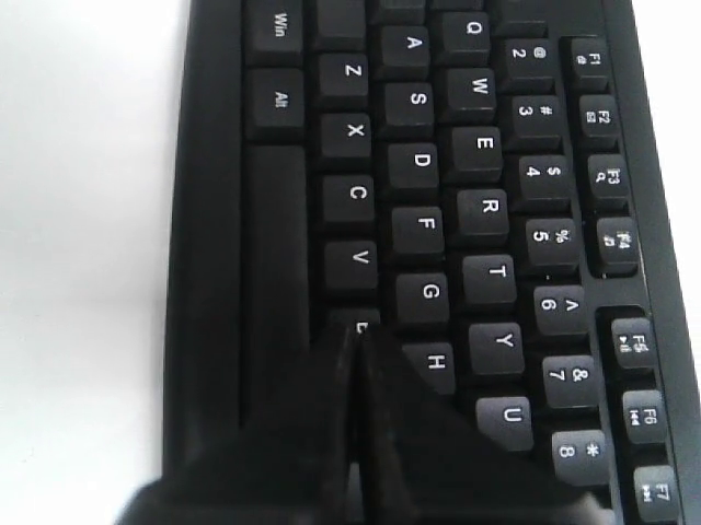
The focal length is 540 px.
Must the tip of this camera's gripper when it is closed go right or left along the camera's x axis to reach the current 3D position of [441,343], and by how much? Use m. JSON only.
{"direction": "right", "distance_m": 0.023}

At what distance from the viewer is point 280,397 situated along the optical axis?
85mm

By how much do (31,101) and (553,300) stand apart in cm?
16.7

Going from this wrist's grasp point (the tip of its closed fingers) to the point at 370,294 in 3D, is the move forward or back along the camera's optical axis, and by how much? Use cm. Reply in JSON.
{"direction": "forward", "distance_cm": 2.6}

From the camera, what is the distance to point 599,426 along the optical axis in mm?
143

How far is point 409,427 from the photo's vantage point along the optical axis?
74mm

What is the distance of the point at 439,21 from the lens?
166mm

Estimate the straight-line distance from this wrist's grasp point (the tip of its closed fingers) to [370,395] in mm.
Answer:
36

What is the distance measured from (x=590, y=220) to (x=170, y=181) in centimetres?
12.6

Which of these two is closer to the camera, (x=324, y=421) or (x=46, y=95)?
(x=324, y=421)

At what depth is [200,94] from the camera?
0.526ft

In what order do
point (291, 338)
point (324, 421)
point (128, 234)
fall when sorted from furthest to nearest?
point (128, 234) > point (291, 338) > point (324, 421)

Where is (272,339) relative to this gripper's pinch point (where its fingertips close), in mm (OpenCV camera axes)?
(-22, -8, 22)

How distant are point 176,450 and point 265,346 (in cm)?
3.5

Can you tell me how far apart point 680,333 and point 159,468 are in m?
0.150

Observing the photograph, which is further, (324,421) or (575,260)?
(575,260)

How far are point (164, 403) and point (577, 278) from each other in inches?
4.69

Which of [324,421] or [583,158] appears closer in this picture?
[324,421]

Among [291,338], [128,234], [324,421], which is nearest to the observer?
[324,421]

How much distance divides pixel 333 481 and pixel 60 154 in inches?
5.78

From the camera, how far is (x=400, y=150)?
15.5cm

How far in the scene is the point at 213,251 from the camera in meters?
0.150

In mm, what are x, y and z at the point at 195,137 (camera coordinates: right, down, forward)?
(-45, -30, 158)

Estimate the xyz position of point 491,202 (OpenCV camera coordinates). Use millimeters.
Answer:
(40, -11, 154)

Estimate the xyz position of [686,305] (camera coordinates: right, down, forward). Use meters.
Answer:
(0.110, 0.021, 0.178)

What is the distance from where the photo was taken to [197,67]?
6.38 inches

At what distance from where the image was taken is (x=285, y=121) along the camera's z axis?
0.155 m
